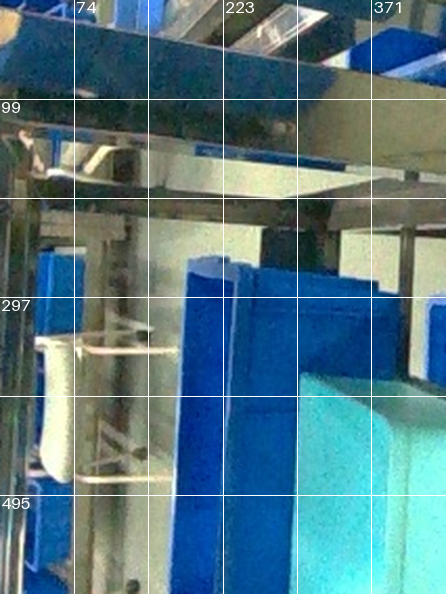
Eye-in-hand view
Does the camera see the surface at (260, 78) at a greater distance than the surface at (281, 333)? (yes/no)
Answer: No
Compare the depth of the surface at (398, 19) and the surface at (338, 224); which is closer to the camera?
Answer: The surface at (398, 19)
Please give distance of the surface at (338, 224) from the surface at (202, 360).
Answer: ~29.1 cm
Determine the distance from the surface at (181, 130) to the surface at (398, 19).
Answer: ~15.4 cm
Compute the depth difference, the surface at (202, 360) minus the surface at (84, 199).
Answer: ~31.1 cm
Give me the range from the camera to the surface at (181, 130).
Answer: ~30.1 cm
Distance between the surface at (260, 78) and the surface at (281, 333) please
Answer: ~53.9 cm
